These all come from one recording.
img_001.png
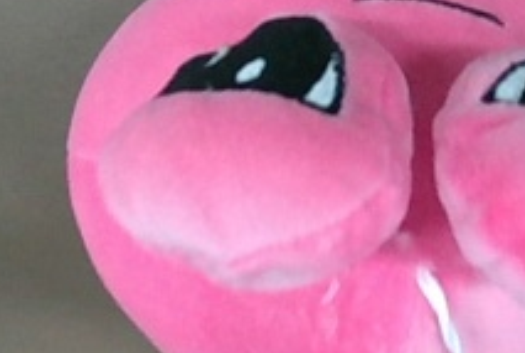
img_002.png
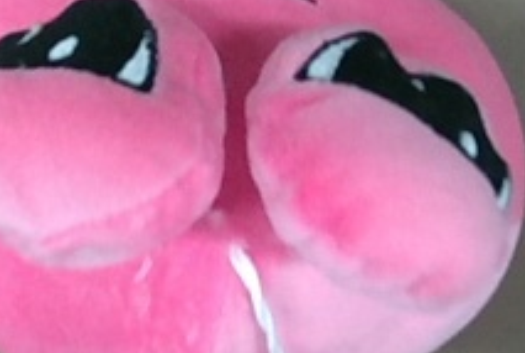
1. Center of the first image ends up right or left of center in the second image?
left
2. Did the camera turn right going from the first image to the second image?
yes
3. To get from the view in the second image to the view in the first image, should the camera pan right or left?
left
